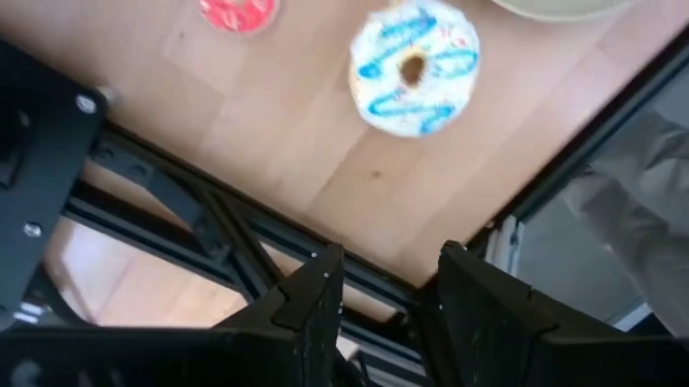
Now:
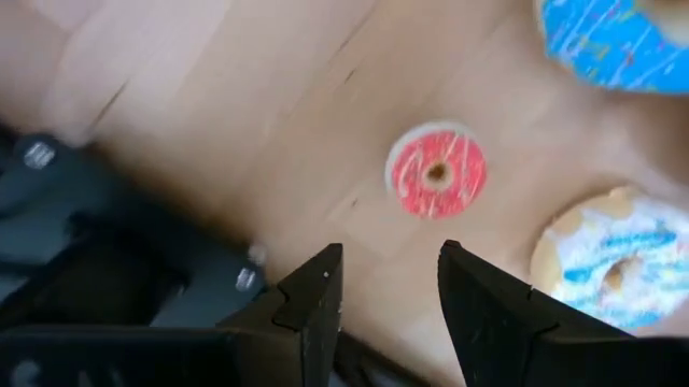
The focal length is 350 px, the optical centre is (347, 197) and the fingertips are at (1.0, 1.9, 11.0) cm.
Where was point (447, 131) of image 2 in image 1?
out of view
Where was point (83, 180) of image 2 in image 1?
out of view
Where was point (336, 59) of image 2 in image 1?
out of view
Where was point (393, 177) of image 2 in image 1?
out of view
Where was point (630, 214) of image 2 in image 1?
[398, 6]
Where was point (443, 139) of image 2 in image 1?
out of view
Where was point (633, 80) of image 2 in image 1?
out of view
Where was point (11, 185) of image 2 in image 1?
out of view
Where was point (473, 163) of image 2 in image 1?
out of view
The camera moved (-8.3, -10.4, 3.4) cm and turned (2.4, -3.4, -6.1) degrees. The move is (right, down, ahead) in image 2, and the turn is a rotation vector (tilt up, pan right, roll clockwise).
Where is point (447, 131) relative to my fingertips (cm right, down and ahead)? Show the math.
In image 1: out of view, so can't triangulate
Depth ≈ 16.0 cm
Right of the camera = (x - centre x) × depth / focal length = (447 - 347) × 16.0 / 350 = 4.6 cm
Down from the camera = (y - centre y) × depth / focal length = (131 - 197) × 16.0 / 350 = -3.0 cm
Offset = (right, down, depth) - fingertips = (4.6, -3.0, 16.0) - (1.0, 1.9, 11.0) = (3.6, -4.9, 5.0) cm
Between the fingers? no
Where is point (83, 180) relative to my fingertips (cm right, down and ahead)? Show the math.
In image 1: out of view, so can't triangulate
Depth ≈ 15.6 cm
Right of the camera ≈ -12.0 cm
Down from the camera ≈ -0.8 cm
Offset = (right, down, depth) - fingertips = (-12.0, -0.8, 15.6) - (1.0, 1.9, 11.0) = (-13.0, -2.7, 4.6) cm
Between the fingers? no
